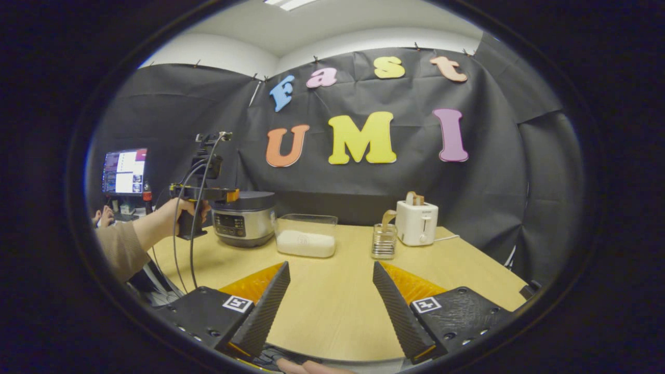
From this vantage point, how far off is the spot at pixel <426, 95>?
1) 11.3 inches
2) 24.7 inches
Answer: 2) 24.7 inches
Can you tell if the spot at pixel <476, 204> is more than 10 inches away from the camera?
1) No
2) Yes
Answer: 2) Yes
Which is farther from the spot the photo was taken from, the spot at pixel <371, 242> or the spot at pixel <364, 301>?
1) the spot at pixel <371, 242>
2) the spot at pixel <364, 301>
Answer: 1) the spot at pixel <371, 242>
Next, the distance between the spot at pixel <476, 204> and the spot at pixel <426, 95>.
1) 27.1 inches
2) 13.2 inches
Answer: 1) 27.1 inches
